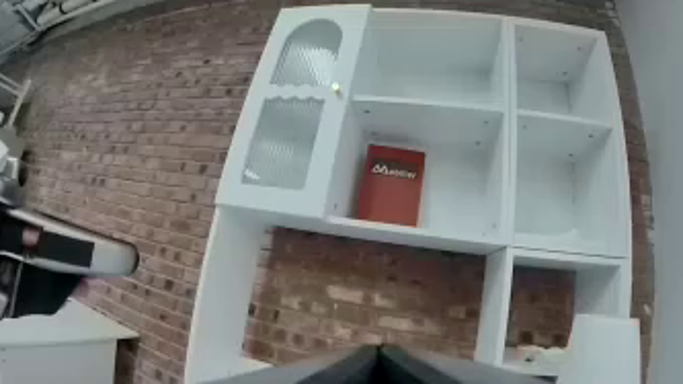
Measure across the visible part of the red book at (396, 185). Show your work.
Real size ~ 16.9 cm
Edge pixels: (362, 181), (421, 189)
Apparent size = sqrt((421 - 362)**2 + (189 - 181)**2) = 60 px
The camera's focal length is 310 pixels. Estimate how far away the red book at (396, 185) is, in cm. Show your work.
Depth = focal length * real size / apparent size = 310 * 16.9 / 60 = 87.3 cm
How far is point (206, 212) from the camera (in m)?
1.114
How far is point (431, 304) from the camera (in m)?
0.903
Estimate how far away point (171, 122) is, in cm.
128.2
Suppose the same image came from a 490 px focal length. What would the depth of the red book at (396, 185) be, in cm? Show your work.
Depth = focal length * real size / apparent size = 490 * 16.9 / 60 = 138.0 cm
